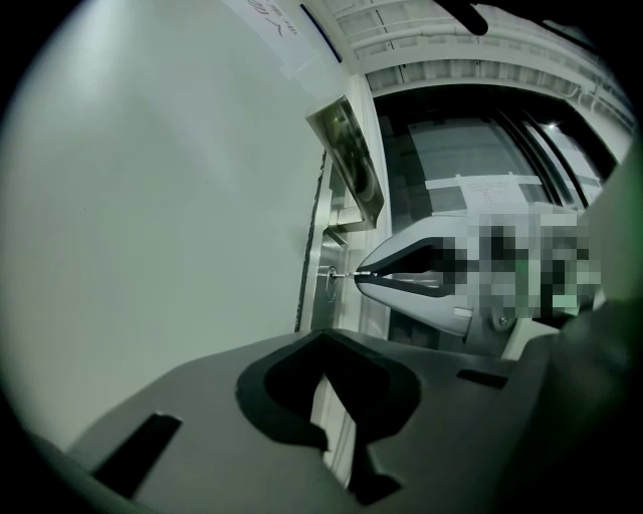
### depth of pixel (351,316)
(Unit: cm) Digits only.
18.5

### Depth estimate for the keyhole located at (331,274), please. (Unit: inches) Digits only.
6.3

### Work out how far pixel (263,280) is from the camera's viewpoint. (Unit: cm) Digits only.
10.4

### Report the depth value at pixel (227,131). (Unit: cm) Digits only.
7.4

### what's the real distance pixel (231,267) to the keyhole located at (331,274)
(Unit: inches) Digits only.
4.0

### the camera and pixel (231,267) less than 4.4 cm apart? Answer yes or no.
No.

